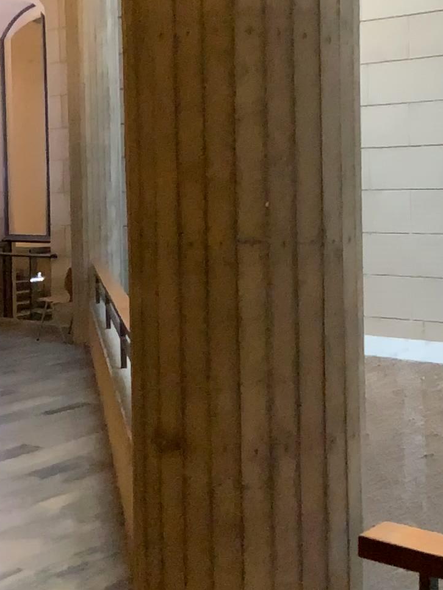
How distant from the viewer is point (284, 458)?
2051 millimetres

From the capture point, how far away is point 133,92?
2070mm

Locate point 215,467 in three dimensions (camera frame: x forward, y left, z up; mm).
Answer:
(2052, 12, -354)

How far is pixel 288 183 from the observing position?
198 cm

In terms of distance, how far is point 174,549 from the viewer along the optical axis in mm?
2129

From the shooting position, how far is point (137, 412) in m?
2.14

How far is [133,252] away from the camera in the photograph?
2144mm

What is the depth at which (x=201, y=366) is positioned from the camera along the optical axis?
6.70ft

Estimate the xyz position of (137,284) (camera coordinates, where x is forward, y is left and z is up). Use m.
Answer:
(2.13, 0.18, 0.02)

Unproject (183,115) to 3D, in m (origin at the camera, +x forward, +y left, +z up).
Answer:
(2.00, 0.08, 0.37)

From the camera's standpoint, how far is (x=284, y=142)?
77.6 inches

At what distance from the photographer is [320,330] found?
206 centimetres

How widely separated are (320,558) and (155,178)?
2.90 ft
